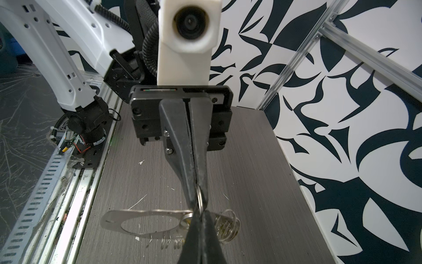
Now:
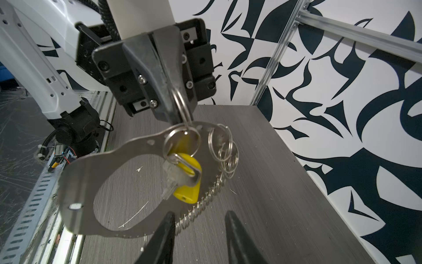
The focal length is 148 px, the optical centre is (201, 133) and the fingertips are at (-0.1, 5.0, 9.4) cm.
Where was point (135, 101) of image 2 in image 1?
[151, 136]
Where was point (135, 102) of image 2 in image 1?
[151, 136]
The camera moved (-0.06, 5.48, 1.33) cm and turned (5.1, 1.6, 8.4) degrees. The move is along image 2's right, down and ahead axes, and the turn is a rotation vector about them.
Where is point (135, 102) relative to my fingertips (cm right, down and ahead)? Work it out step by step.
In image 1: (151, 136)
Lens distortion: small
Without the rotation = (151, 136) rotated by (-5.1, -1.6, -8.4) degrees = (148, 157)
Shift in y = 157 − 102 = 55 px
Pixels from centre = 157 − 133 = 24 px
Depth = (focal length × move down − pixels from centre × move ahead) ÷ shift = (148 × 5.48 − 24 × 1.33) ÷ 55 = (811.04 − 31.92) ÷ 55 = 779.12 ÷ 55 = 14.2 cm
Right of the camera ≈ -6.4 cm
Down from the camera ≈ -2.8 cm
From the fingertips = (right, down, depth) − fingertips = (-6.4, -2.8, 14.2) − (-0.1, 5.0, 9.4) = (-6.3, -7.8, 4.8) cm
If I closed now, would that point be between the fingertips? no
